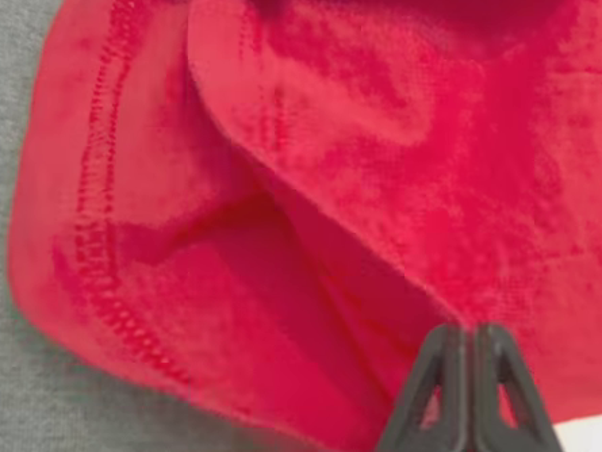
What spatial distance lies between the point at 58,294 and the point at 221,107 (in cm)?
4.7

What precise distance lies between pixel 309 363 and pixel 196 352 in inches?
0.81

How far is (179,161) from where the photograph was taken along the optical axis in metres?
0.141

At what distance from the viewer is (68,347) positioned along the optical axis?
0.391 ft

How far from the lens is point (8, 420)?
0.114m

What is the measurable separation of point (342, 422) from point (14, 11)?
115 mm

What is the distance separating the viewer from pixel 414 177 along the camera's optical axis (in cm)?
14.5

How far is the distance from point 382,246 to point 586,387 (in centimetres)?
5.1

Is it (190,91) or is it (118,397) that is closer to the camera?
(118,397)

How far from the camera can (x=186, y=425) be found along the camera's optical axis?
0.391ft

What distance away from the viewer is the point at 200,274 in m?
0.135

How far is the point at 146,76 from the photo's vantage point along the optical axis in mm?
155

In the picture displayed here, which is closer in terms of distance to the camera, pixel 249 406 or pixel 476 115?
pixel 249 406

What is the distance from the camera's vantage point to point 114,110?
0.150 metres

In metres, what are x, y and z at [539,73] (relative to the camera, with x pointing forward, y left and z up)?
(0.148, -0.054, 0.035)

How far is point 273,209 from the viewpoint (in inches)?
5.57

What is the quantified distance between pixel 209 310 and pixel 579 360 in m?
0.074

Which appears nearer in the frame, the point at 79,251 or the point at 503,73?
the point at 79,251

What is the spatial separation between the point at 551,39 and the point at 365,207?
6.0 centimetres

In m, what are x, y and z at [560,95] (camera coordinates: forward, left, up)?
(0.144, -0.058, 0.030)

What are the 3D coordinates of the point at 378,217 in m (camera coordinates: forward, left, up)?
(0.139, -0.016, 0.002)
